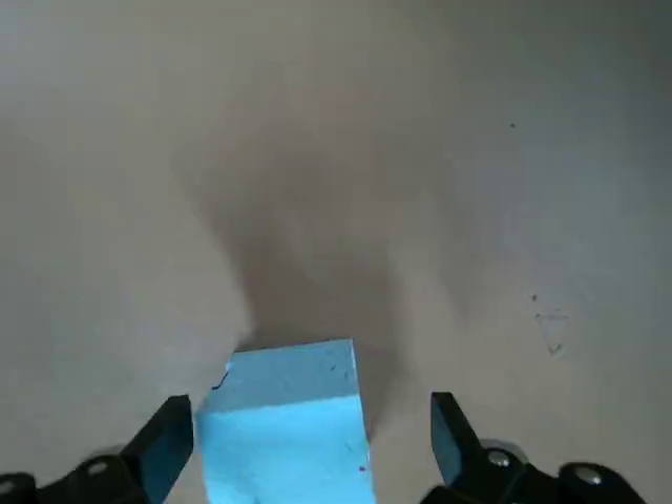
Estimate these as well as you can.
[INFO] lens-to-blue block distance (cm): 13.8
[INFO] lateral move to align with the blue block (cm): left: 1.0
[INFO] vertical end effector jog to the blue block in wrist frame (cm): down: 0.5
